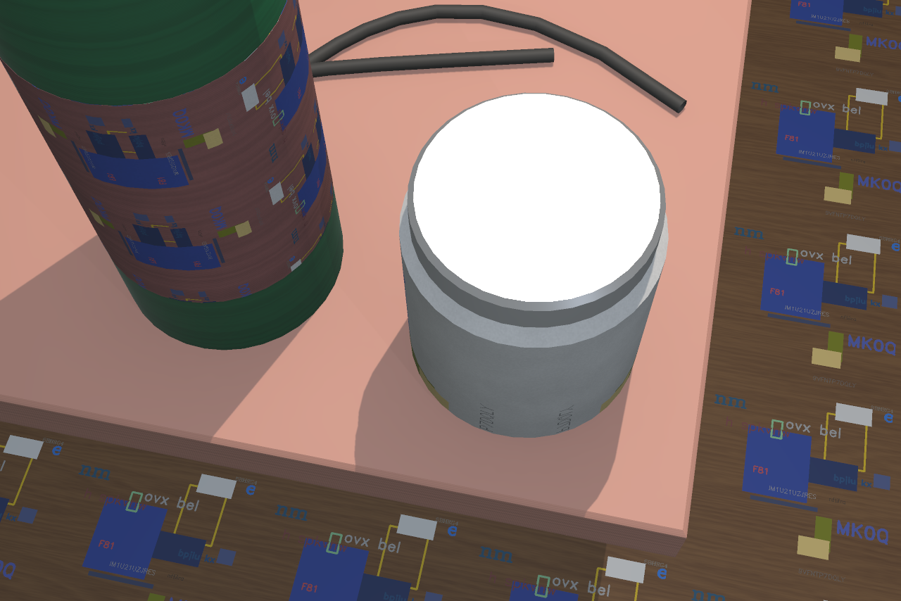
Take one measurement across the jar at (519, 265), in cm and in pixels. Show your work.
True size ≈ 8.4 cm
Edges: (403, 275), (666, 254)
Apparent size = √((666 - 403)² + (275 - 254)²) = 264 px
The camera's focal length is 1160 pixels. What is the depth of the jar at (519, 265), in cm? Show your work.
Distance = focal length · true size / apparent size = 1160 · 8.4 / 264 = 36.9 cm
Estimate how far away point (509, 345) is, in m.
0.356
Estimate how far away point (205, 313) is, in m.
0.421
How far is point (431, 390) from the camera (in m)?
0.431
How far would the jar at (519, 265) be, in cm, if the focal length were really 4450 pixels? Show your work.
Distance = focal length · true size / apparent size = 4450 · 8.4 / 264 = 141.6 cm
